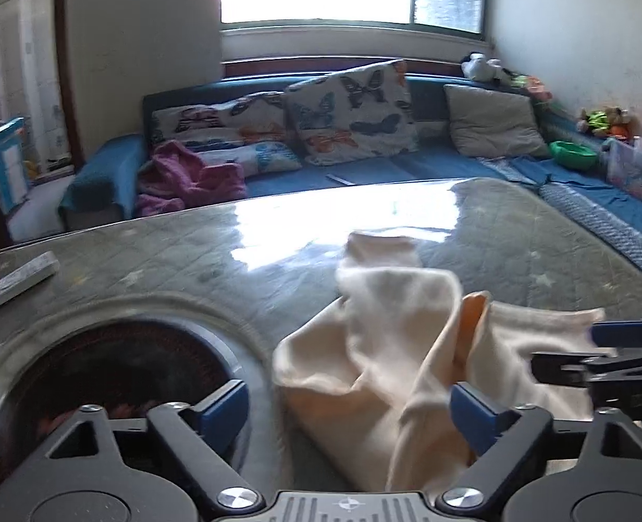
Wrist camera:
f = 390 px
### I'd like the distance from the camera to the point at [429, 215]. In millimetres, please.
469 millimetres

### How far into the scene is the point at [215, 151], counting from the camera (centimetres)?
126.1 centimetres

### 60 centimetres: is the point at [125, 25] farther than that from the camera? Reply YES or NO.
YES

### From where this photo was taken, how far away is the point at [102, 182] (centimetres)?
98.5 centimetres

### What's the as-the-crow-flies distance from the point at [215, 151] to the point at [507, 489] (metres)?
1.334 metres

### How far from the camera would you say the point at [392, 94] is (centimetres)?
148.8 centimetres

